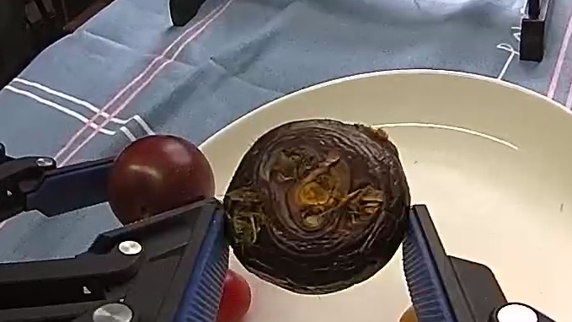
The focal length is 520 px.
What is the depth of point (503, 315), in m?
0.076
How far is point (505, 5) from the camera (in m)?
0.399
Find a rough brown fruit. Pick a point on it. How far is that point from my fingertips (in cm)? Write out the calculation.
Where the fingertips would meet: pixel (321, 230), depth ≈ 12.9 cm
Rough brown fruit: pixel (314, 218), depth ≈ 11.1 cm
Ahead = object depth - fingertip depth = 11.1 - 12.9 = -1.8 cm
Right of the fingertips ≈ -0.2 cm
Down from the fingertips ≈ -0.8 cm
Distance = √(ahead² + right² + down²) = √((-1.8)² + (-0.2)² + (-0.8)²) = 2.0 cm
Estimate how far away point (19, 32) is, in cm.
178.1
